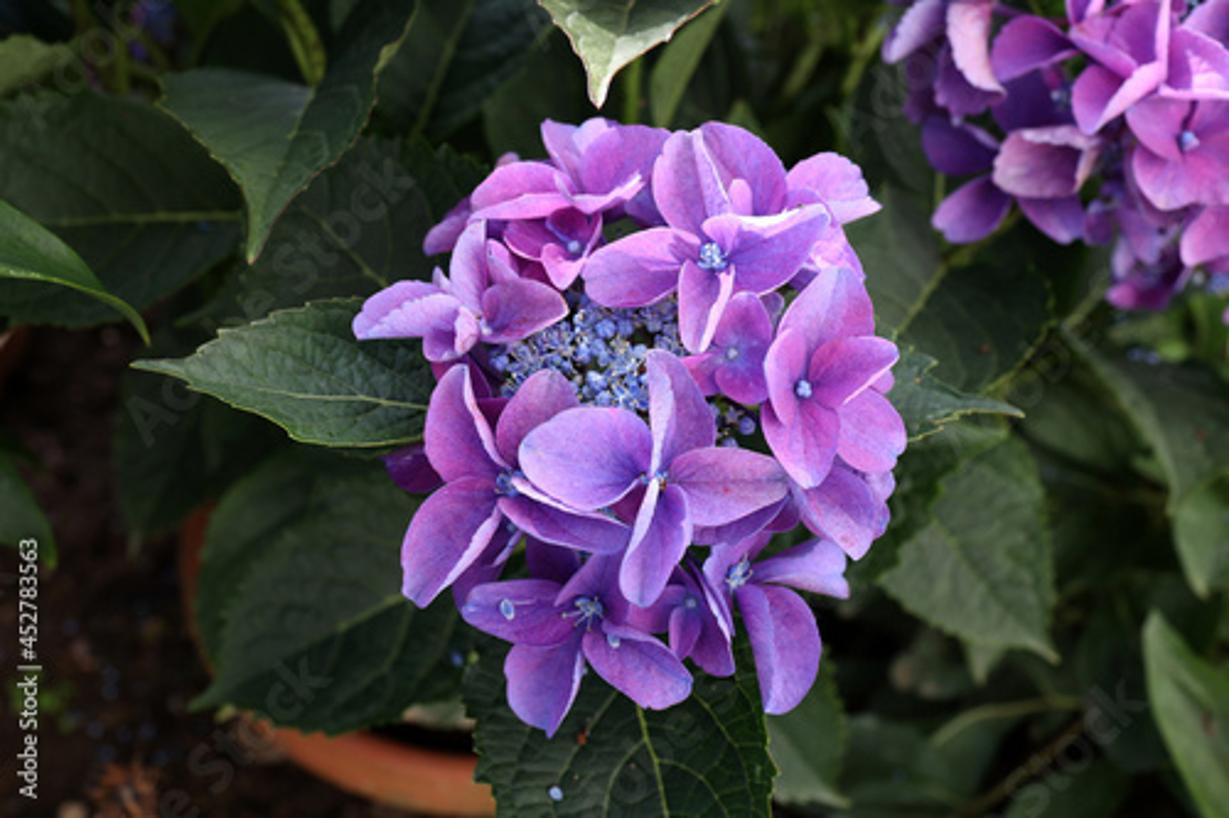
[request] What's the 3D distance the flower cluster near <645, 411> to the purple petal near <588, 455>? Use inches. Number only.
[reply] 1.4
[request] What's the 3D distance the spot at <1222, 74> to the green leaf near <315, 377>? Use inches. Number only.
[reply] 11.3
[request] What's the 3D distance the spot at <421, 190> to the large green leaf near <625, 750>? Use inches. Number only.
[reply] 7.7
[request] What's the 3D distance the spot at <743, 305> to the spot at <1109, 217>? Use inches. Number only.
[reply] 8.2
